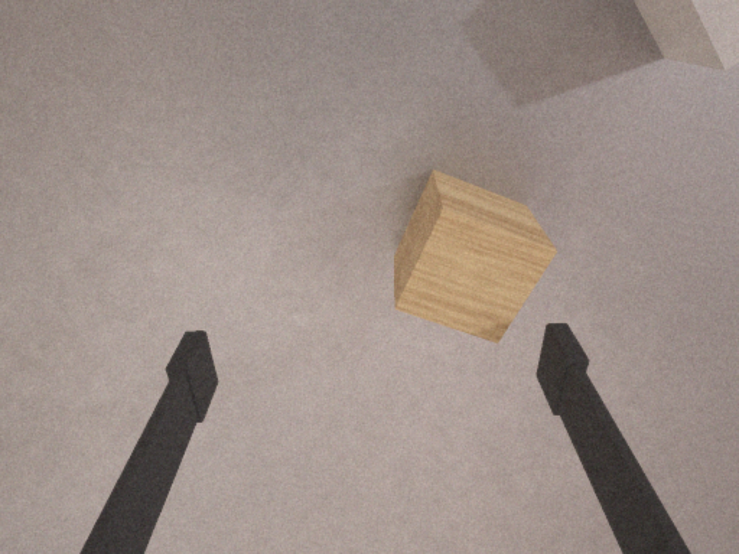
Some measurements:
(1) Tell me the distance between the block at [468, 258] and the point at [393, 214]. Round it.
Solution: Around 4 centimetres.
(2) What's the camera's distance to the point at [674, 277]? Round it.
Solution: Around 19 centimetres.
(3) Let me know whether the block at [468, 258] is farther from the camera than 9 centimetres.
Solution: Yep.
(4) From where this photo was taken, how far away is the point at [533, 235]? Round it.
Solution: Around 15 centimetres.
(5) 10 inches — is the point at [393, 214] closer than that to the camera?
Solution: Yep.
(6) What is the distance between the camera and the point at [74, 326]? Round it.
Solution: Around 21 centimetres.
